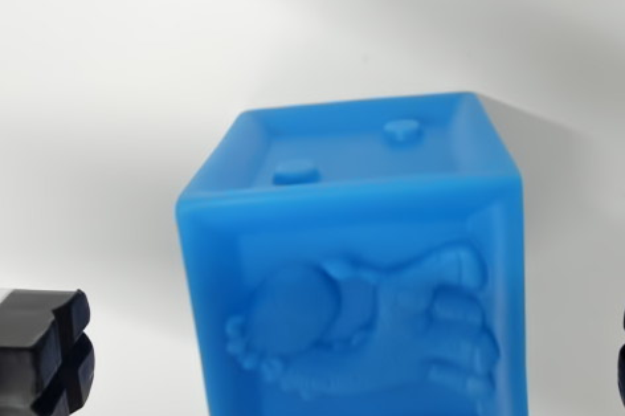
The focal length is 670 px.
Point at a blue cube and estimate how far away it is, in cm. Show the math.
Position in the image: (352, 229)
Opposite edges: (188, 280), (522, 271)
Apparent size = √((522 - 188)² + (280 - 271)²) = 334 px
Real size ≈ 5.2 cm
Depth = focal length · real size / apparent size = 670 · 5.2 / 334 = 10.4 cm
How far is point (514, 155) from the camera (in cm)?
15.3
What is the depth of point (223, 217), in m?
0.102
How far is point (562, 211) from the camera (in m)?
0.157
